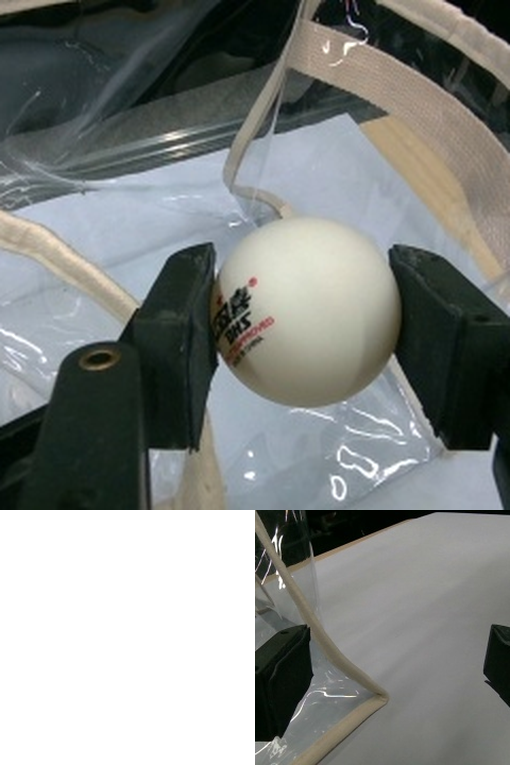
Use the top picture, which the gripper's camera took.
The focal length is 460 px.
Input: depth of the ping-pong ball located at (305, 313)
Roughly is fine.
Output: Maybe 8cm.
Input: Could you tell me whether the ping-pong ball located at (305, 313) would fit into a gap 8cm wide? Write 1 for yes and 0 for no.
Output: 1
